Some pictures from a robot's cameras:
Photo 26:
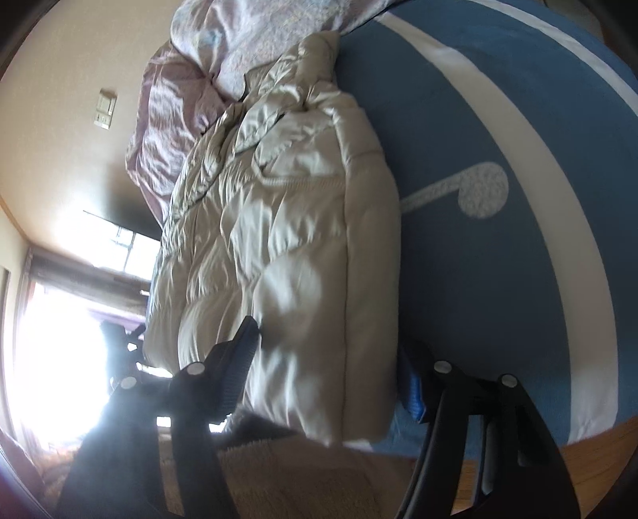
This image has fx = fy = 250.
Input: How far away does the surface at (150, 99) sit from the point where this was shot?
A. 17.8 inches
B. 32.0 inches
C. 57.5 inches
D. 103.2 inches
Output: A.
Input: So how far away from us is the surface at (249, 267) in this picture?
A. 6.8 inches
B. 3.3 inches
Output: A.
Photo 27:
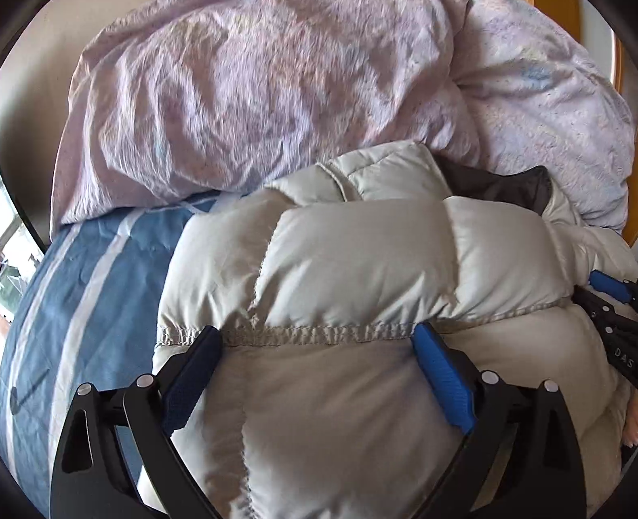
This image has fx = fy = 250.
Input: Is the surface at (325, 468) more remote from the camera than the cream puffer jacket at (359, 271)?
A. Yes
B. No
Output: B.
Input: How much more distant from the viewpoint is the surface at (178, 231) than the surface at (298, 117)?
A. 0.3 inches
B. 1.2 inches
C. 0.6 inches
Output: B.
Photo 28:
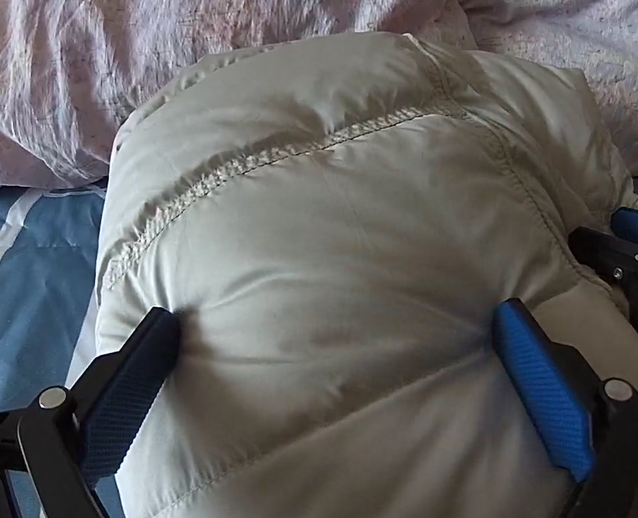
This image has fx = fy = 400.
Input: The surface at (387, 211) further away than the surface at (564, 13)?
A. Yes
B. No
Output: B.
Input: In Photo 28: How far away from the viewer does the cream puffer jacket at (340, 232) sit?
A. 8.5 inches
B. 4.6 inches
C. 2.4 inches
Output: B.
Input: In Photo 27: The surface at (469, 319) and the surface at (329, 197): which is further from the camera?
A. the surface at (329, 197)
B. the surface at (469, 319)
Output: A.
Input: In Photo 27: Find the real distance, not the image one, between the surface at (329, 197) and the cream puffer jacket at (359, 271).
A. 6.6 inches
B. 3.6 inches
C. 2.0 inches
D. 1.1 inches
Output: B.
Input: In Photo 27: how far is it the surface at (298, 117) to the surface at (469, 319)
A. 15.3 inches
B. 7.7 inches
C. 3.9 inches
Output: B.
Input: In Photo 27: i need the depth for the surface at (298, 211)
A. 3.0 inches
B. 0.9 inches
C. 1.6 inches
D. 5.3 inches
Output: D.
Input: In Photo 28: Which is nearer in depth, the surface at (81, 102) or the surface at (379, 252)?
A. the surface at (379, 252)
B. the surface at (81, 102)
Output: A.
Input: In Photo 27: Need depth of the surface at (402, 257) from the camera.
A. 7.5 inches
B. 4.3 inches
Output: B.
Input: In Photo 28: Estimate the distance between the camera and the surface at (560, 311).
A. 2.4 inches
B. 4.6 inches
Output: B.
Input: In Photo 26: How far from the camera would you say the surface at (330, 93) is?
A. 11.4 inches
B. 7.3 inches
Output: B.
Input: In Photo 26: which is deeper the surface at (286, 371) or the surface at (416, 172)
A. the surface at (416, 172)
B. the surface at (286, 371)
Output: A.
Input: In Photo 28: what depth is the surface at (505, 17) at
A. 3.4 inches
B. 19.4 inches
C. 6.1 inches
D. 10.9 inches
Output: D.
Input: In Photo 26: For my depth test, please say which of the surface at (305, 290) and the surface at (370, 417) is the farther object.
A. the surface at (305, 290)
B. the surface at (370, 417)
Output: A.
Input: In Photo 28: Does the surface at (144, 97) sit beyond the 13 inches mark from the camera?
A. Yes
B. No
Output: B.
